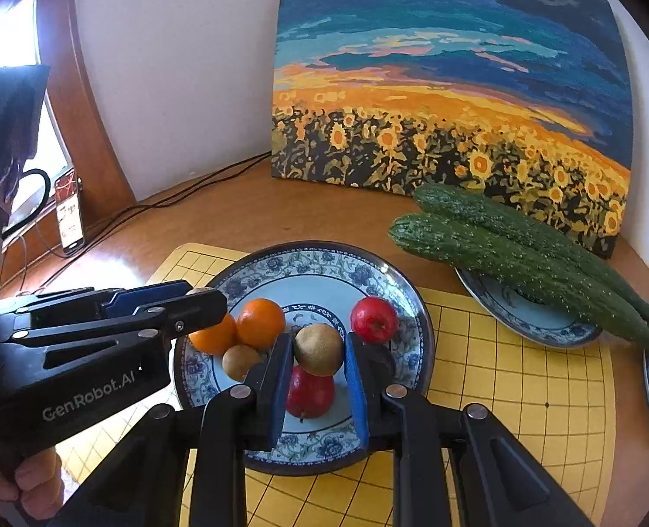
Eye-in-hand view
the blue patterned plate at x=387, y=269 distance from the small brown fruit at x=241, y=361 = 120 mm
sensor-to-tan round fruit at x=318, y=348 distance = 109 mm
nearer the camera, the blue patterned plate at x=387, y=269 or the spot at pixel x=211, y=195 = the blue patterned plate at x=387, y=269
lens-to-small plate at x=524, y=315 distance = 161 mm
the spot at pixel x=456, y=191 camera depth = 203 mm
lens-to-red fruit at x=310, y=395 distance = 123 mm
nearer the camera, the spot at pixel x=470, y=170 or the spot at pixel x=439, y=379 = the spot at pixel x=439, y=379
